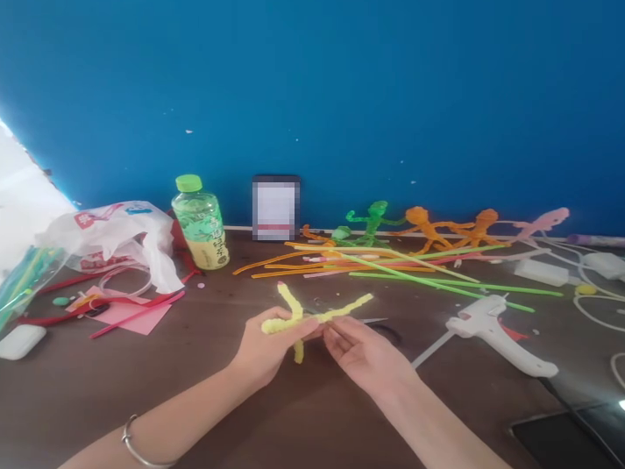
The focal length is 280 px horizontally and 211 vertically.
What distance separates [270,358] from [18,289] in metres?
0.390

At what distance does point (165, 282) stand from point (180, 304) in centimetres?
7.1

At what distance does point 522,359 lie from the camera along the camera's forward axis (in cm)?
36.6

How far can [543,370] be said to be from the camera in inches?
14.16

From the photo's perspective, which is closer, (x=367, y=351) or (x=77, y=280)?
(x=367, y=351)

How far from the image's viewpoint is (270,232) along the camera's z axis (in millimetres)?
538

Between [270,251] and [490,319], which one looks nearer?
[490,319]

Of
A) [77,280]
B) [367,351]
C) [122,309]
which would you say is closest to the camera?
[367,351]

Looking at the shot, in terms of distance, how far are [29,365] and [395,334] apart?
0.473 metres

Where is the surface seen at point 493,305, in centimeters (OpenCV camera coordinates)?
(23.5, 12.7, 42.7)

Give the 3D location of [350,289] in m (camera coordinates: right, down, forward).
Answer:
(0.055, 0.114, 0.448)

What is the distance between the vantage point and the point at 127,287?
0.391 metres

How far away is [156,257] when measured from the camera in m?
0.338

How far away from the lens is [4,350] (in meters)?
0.274

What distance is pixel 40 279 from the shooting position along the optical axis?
342mm

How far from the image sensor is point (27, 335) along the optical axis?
295 millimetres

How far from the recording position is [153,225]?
0.346 m

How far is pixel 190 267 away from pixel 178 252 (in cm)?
4.7

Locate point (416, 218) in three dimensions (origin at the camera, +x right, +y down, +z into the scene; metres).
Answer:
(0.167, -0.035, 0.516)

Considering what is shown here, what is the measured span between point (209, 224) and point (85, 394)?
31.2 cm

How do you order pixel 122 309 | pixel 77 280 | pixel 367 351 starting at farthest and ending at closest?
1. pixel 77 280
2. pixel 122 309
3. pixel 367 351

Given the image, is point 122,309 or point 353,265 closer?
point 122,309

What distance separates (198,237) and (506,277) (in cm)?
48.7
